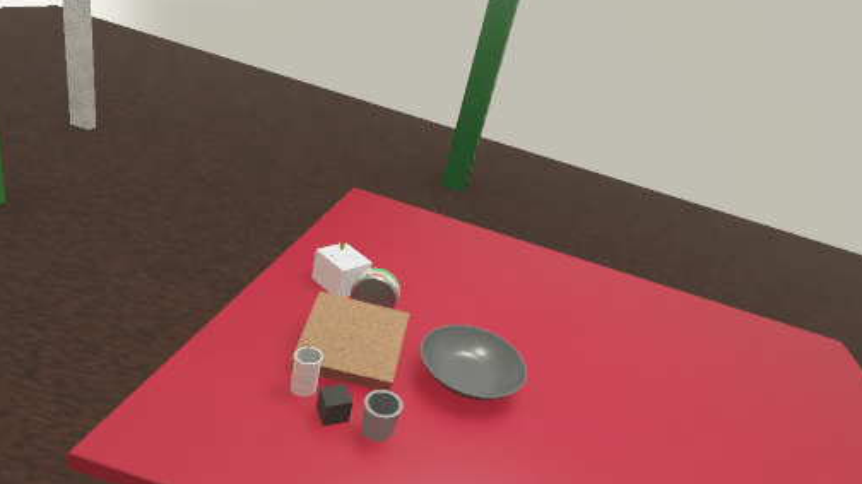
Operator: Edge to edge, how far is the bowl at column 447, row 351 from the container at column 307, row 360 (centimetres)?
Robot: about 16.1 cm
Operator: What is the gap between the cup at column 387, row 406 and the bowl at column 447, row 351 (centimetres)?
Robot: about 8.7 cm
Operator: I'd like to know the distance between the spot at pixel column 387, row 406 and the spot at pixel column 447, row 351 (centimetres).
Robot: about 19.9 cm
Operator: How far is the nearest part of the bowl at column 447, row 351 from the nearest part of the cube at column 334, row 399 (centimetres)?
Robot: about 13.4 cm
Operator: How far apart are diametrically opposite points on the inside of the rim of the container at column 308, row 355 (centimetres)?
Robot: about 3.5 cm
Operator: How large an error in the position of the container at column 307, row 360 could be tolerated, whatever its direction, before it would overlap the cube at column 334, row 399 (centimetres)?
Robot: about 2.3 cm
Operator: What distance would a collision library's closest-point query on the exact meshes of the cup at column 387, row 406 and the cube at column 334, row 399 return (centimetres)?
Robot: about 1.6 cm
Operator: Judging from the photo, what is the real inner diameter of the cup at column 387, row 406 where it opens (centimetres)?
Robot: about 4.4 cm
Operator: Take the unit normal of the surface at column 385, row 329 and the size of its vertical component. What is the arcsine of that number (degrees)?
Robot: about 74 deg
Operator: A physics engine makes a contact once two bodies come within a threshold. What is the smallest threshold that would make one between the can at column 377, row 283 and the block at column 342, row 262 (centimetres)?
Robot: about 1.6 cm
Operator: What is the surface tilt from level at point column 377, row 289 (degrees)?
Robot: about 89 deg
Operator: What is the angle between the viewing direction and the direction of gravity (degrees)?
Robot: about 63 deg
